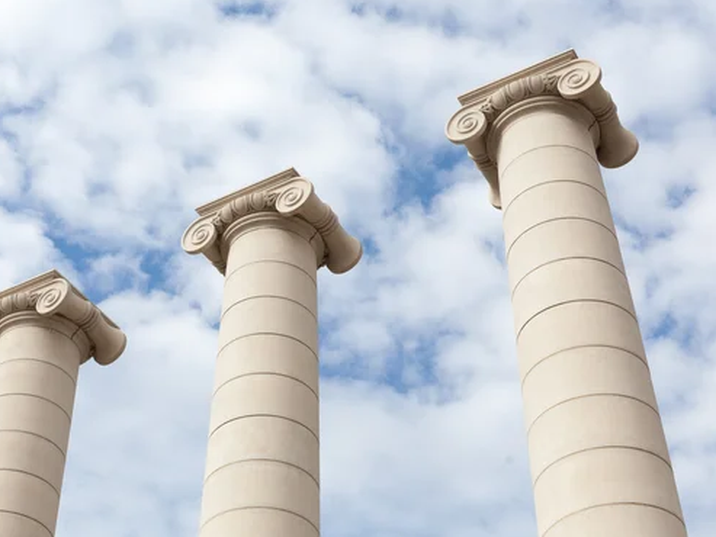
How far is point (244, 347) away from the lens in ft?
187

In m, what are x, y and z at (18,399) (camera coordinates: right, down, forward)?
(-19.36, 7.49, 66.59)

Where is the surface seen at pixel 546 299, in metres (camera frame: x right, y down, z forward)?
(7.39, 1.22, 45.53)

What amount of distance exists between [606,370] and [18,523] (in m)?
34.7

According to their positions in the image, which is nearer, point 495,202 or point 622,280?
point 622,280

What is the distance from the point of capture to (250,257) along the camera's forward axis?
61179 mm

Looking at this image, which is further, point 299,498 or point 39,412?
point 39,412

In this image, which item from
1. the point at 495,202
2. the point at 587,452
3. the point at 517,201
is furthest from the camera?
the point at 495,202

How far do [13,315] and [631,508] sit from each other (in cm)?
4409

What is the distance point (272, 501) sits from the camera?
51264mm

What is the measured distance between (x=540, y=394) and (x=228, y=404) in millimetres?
17605

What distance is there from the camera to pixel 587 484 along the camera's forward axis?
3971 cm

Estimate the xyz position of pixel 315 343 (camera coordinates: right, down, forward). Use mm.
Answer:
(-2148, 3815, 59475)

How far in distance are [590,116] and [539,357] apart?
15.0 meters

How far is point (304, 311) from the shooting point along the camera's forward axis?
59.6 meters

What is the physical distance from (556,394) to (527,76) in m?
18.1

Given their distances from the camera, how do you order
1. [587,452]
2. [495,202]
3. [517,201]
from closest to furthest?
1. [587,452]
2. [517,201]
3. [495,202]

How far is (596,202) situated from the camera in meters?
49.4

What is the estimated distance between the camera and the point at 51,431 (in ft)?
219

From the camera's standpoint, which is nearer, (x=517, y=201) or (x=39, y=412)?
(x=517, y=201)

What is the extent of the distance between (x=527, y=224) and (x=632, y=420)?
10721mm

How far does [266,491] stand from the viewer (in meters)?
51.5

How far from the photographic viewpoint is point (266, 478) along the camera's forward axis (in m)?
52.0
